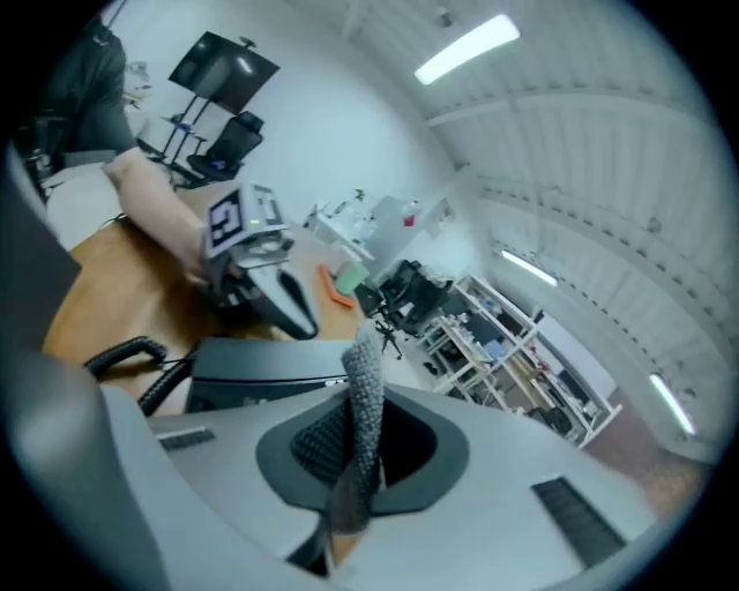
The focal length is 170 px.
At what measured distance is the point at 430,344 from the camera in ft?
10.05

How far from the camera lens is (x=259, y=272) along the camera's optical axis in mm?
172

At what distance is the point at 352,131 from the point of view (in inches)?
70.82

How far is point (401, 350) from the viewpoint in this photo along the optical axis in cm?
257.6

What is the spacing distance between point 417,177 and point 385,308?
80.35 inches

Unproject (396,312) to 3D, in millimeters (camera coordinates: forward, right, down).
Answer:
(2101, 339, 235)

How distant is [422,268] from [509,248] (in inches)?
108.28

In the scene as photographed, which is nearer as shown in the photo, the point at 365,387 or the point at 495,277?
the point at 365,387

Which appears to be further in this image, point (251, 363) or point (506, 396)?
point (506, 396)

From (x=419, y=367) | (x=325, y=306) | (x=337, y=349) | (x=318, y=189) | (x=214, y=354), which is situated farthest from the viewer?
(x=419, y=367)

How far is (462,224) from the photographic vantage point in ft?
9.49

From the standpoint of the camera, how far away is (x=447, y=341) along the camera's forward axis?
9.550ft

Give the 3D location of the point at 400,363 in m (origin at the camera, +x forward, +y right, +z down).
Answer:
(2.295, 0.432, 0.970)

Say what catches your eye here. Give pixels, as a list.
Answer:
- grey cloth (365,393)

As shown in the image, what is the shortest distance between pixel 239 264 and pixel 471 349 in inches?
107.21

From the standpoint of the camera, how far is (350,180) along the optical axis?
215.0 cm

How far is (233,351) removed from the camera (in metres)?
0.13

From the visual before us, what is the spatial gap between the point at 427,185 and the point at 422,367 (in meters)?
2.87
